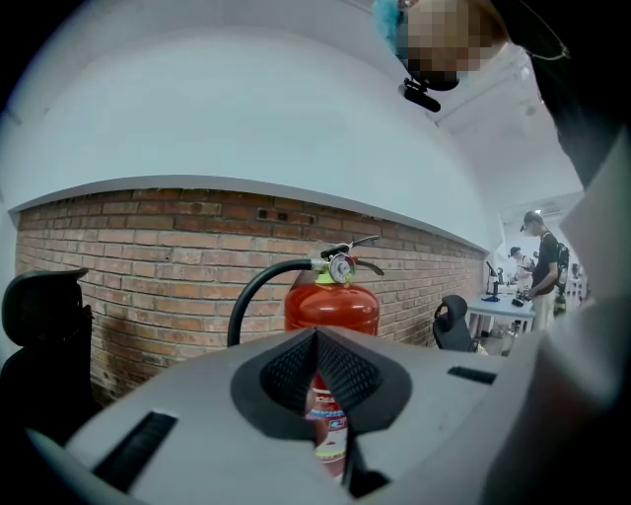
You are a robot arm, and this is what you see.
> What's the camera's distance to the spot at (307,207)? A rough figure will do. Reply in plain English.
The spot at (307,207) appears at a camera distance of 603 mm.
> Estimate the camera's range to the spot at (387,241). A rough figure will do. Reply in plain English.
Measured from the camera, the spot at (387,241) is 760 mm away.
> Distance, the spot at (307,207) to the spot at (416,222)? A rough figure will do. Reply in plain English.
The actual distance between the spot at (307,207) and the spot at (416,222) is close to 580 mm.
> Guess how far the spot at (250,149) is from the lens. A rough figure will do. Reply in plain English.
The spot at (250,149) appears at a camera distance of 385 mm.
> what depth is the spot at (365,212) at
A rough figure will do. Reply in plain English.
As far as I can tell, the spot at (365,212) is 628 mm from the camera.
